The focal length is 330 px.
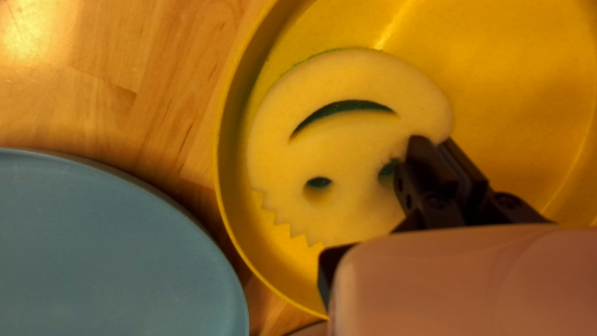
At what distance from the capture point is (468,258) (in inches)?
2.80

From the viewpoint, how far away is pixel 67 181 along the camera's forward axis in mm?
184

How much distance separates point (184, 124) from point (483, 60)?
0.170 metres

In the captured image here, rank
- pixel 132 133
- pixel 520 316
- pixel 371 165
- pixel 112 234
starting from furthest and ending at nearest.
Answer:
pixel 112 234 → pixel 132 133 → pixel 371 165 → pixel 520 316

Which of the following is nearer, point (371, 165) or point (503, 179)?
point (371, 165)

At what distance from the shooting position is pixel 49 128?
6.84 inches

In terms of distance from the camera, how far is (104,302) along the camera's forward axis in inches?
8.76

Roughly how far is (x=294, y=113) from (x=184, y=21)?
0.243 feet

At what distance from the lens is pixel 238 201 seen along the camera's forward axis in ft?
0.635

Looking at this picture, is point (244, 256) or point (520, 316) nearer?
point (520, 316)

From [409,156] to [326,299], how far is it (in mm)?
82

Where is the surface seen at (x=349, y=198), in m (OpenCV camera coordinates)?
(0.027, 0.016, 0.164)

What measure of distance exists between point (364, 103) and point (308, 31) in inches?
2.00

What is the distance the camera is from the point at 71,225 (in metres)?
0.196

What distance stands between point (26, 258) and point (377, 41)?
9.51 inches

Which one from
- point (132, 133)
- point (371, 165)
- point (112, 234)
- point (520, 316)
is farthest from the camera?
point (112, 234)

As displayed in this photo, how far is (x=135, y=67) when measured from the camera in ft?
0.547

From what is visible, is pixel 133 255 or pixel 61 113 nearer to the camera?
pixel 61 113

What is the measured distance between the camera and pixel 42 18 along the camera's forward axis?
15.3 cm

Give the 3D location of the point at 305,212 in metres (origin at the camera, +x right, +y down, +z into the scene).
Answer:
(0.005, 0.024, 0.167)

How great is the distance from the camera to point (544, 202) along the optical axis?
0.755 feet

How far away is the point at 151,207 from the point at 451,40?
0.195m

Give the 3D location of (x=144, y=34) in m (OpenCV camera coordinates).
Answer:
(-0.074, -0.064, 0.161)
